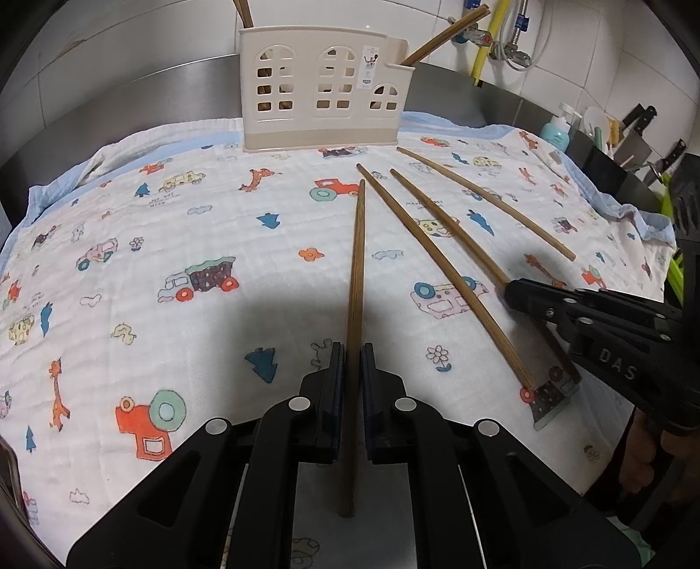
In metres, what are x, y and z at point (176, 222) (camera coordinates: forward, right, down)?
(0.174, -0.137, -0.047)

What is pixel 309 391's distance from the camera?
0.296 ft

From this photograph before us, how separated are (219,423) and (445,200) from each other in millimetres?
239

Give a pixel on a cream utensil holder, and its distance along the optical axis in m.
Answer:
[322,88], 0.223 m

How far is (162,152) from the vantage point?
0.813 feet

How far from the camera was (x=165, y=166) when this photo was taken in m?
0.230

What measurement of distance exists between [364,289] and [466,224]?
11.9cm

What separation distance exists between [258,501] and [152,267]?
0.165m

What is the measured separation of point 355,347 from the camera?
5.20 inches

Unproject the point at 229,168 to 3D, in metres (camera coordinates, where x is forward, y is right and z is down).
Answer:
(0.231, -0.123, -0.114)

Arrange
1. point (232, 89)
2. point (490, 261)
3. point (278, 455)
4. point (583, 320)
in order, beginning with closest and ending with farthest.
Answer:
point (278, 455) → point (583, 320) → point (490, 261) → point (232, 89)

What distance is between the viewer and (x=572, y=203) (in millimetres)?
315

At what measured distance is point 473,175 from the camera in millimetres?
286

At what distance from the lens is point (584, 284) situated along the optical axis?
0.192 meters

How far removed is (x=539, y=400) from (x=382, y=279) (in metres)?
0.124

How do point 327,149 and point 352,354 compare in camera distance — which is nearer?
point 352,354

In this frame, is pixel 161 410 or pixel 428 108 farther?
pixel 428 108

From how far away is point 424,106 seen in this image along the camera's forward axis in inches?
16.04

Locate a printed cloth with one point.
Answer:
[184, 219]
